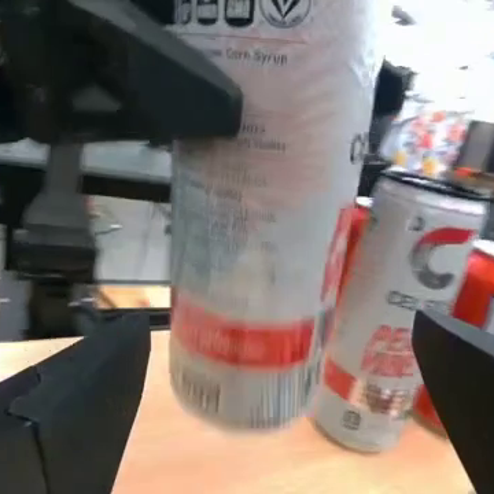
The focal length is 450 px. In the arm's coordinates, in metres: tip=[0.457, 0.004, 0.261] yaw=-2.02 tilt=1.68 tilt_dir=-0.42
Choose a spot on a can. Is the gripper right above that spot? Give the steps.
Can: at (255, 247)
Spot straight below the gripper: below the image
Error right in the image ~ -0.010 m
Error up in the image ~ 0.024 m
Image right, in the arm's axes = (cos(yaw), sin(yaw)) = (cos(-2.02), sin(-2.02)) = (-0.434, -0.901)
Image up, in the arm's axes = (-sin(yaw), cos(yaw)) = (0.901, -0.434)
Move = error right * image right + error up * image up = -0.010 * (-0.434, -0.901) + 0.024 * (0.901, -0.434) = (0.026, -0.001) m
New position = tip + move = (0.457, 0.004) + (0.026, -0.001) = (0.483, 0.003) m
Distance to move = sqrt(0.026**2 + (-0.001)**2) = 0.026 m
Lined up (within 0.02 m)? 0.026 >= 0.02, so no
